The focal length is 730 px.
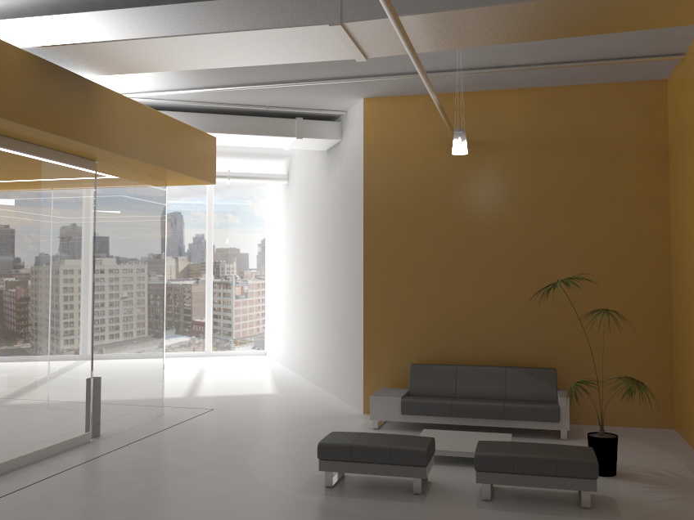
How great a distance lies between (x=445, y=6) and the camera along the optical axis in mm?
5750

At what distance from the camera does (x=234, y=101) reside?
10605 mm

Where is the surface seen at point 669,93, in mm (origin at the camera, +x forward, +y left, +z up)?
(9282, -4119, 2126)

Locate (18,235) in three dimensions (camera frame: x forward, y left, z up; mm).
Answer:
(7220, 3296, 250)

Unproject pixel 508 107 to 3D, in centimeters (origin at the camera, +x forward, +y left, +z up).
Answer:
(991, -221, 209)

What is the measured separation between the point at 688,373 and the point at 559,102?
150 inches

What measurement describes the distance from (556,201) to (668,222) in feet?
4.59

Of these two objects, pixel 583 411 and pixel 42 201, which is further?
pixel 583 411

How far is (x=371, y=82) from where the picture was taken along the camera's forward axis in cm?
959

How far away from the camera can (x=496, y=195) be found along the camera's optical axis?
32.5 ft

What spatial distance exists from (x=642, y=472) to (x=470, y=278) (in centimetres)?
352

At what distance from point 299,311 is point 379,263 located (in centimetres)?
440

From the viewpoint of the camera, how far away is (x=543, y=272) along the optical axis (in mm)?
9745

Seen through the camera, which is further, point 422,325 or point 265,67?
point 422,325

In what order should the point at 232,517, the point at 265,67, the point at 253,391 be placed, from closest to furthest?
the point at 232,517 → the point at 265,67 → the point at 253,391

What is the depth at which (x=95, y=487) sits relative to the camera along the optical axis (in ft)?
21.6

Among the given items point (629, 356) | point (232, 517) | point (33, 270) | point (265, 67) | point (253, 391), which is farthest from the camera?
point (253, 391)

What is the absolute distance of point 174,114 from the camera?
35.4ft

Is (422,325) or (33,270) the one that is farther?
(422,325)

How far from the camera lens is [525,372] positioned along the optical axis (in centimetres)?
941

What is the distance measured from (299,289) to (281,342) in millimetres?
2288

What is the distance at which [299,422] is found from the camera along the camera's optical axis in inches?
380

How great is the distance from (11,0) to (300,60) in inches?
109
